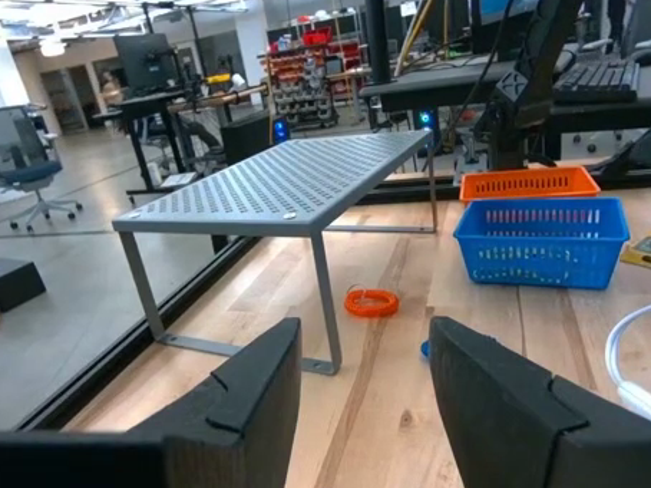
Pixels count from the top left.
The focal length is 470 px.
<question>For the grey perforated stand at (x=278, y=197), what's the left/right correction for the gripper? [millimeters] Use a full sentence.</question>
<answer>The side-to-side move that centers the gripper on the grey perforated stand at (x=278, y=197) is 52 millimeters to the left.</answer>
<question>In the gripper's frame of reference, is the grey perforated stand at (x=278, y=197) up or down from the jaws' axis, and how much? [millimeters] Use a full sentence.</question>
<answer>The gripper's vertical error to the grey perforated stand at (x=278, y=197), expressed in its own frame, is 39 millimeters down.</answer>
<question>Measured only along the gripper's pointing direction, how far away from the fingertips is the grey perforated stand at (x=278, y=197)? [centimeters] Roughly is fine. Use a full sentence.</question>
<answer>Measured along the approach axis, the fingertips are short of the grey perforated stand at (x=278, y=197) by 30 centimeters.</answer>
